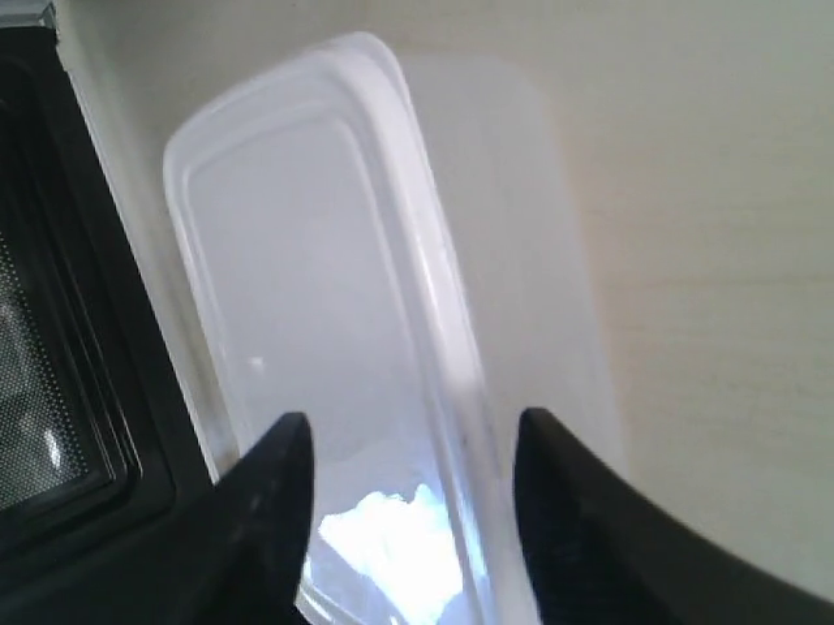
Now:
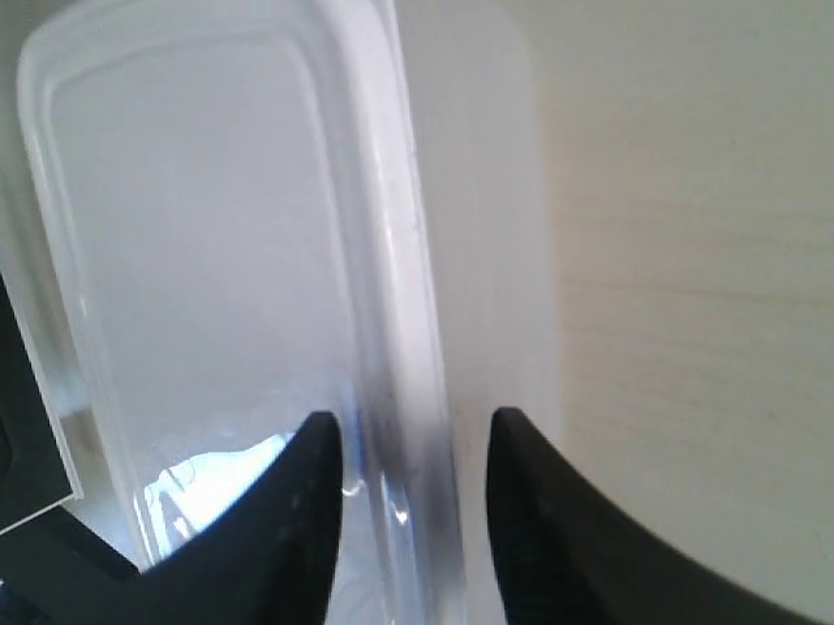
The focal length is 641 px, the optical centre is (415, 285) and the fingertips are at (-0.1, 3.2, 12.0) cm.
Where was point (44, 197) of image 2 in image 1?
[190, 267]
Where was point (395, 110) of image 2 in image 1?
[415, 157]
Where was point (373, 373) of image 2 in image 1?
[433, 389]
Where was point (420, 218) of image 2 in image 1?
[446, 237]
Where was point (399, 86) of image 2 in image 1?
[416, 138]
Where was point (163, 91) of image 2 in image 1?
[261, 168]
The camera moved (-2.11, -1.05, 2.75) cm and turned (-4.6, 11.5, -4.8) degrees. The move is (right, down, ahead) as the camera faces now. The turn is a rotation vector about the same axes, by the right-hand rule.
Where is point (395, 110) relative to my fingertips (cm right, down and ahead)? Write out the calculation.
In image 1: (415, 157)
Lens distortion: small
With the camera's turn undone = (415, 157) rotated by (4.6, -11.5, 4.8) degrees = (297, 94)
Parallax in x = 297 − 395 = -98 px
Pixels from centre = 297 − 415 = -118 px
Depth = (focal length × move right − pixels from centre × move ahead) / parallax = (641 × (-2.11) − (-118) × 2.75) / (-98) = (-1352.51 − (-324.5)) / (-98) = -1028.01 / (-98) = 10.5 cm
Right of the camera = (x − centre x) × depth / focal length = (395 − 415) × 10.5 / 641 = -0.3 cm
Down from the camera = (y − centre y) × depth / focal length = (110 − 285) × 10.5 / 641 = -2.9 cm
From the fingertips = (right, down, depth) − fingertips = (-0.3, -2.9, 10.5) − (-0.1, 3.2, 12.0) = (-0.2, -6.1, -1.5) cm
Between the fingers? no
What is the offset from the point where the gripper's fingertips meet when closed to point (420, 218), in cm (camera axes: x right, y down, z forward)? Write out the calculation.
In image 1: (446, 237)
Lens distortion: small
With the camera's turn undone = (446, 237) rotated by (4.6, -11.5, 4.8) degrees = (323, 181)
Parallax in x = 323 − 420 = -97 px
Pixels from centre = 323 − 415 = -92 px
Depth = (focal length × move right − pixels from centre × move ahead) / parallax = (641 × (-2.11) − (-92) × 2.75) / (-97) = (-1352.51 − (-253)) / (-97) = -1099.51 / (-97) = 11.3 cm
Right of the camera = (x − centre x) × depth / focal length = (420 − 415) × 11.3 / 641 = 0.1 cm
Down from the camera = (y − centre y) × depth / focal length = (218 − 285) × 11.3 / 641 = -1.2 cm
From the fingertips = (right, down, depth) − fingertips = (0.1, -1.2, 11.3) − (-0.1, 3.2, 12.0) = (0.2, -4.4, -0.7) cm
Between the fingers? no
